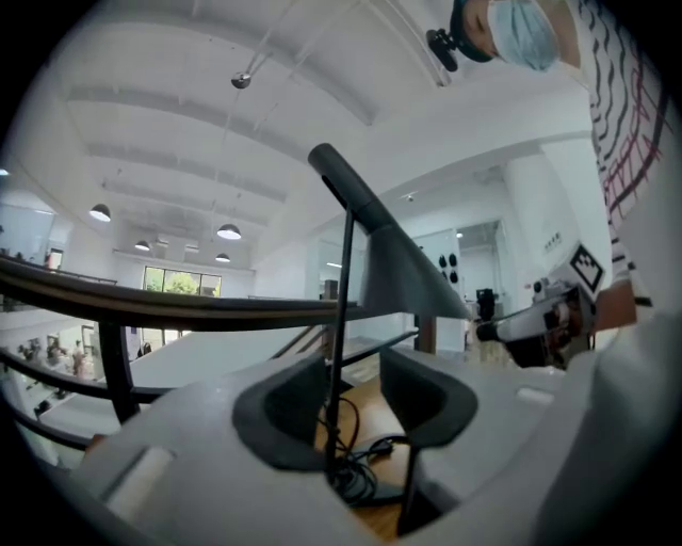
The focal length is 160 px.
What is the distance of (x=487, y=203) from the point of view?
2409mm

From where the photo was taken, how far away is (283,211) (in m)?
4.127

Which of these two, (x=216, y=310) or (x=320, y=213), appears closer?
(x=216, y=310)

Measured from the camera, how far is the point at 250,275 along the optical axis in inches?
236.36

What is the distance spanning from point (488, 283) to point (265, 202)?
23.655 feet

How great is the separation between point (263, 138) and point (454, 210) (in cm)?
401.3

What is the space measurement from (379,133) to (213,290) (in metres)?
7.117

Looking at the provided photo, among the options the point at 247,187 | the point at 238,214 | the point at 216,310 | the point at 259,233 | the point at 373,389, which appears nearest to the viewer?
the point at 216,310

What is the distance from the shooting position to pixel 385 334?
3.549 meters

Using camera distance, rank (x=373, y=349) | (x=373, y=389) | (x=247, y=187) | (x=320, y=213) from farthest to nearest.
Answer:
1. (x=247, y=187)
2. (x=320, y=213)
3. (x=373, y=349)
4. (x=373, y=389)

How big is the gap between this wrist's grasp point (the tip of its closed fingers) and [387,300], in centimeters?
7.6

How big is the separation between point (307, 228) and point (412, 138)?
2.254 meters

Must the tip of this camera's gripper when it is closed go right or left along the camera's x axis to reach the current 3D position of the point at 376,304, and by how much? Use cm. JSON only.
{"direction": "right", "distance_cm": 2.5}

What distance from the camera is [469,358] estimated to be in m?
2.053

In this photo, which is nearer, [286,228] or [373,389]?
[373,389]

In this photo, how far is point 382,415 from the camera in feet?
1.172

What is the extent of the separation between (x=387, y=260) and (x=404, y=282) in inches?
1.25

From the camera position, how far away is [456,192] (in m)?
2.842

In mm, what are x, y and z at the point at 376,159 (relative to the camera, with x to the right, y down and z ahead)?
(394, -1504, 1894)

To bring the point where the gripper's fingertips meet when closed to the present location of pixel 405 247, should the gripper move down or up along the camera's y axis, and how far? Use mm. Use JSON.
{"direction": "up", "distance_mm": 81}

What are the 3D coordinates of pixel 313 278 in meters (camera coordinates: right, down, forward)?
(-0.721, 0.168, 3.410)

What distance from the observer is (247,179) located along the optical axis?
327.6 centimetres

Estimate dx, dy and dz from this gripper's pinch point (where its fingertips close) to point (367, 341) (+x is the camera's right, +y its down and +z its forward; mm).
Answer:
(459, 1620, 3493)

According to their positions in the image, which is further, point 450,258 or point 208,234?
point 208,234

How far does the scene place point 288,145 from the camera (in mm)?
2559

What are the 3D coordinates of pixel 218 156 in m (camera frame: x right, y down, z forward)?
(-2.673, -2.397, 2.389)

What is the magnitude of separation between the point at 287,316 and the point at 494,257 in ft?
20.209
